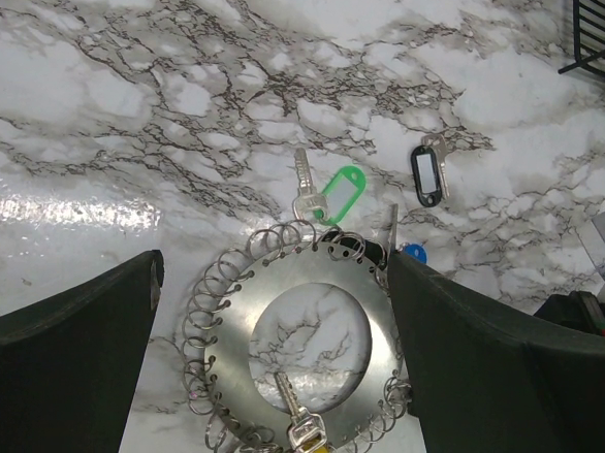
How far forward along the gripper's pointing direction does the green-tagged key sit relative to the gripper's fingertips? No need to be exact.
About 12 cm
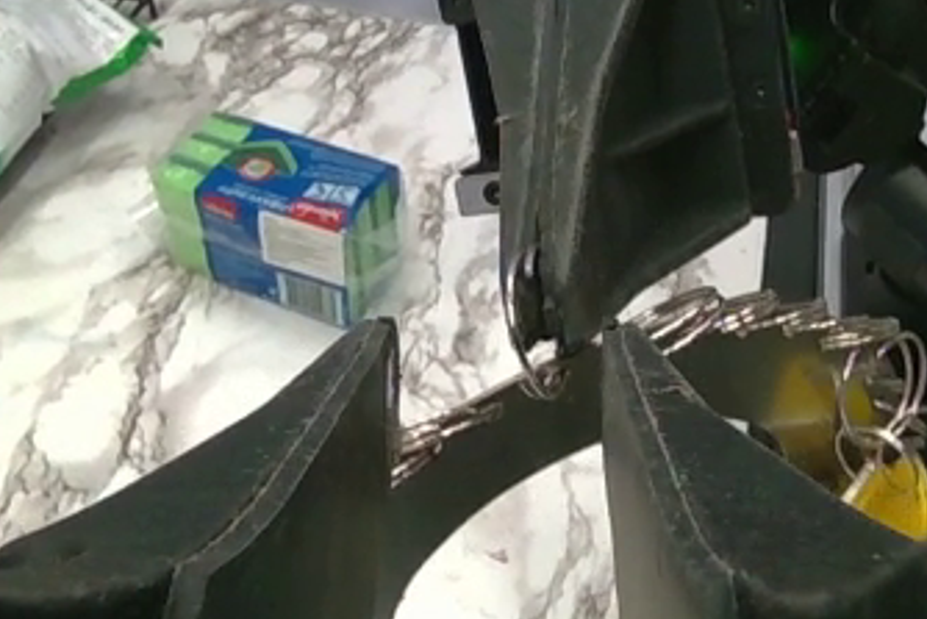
How far forward along the gripper's pointing direction does the blue-green sponge packet sit relative to the gripper's fingertips? No need to be exact.
About 28 cm
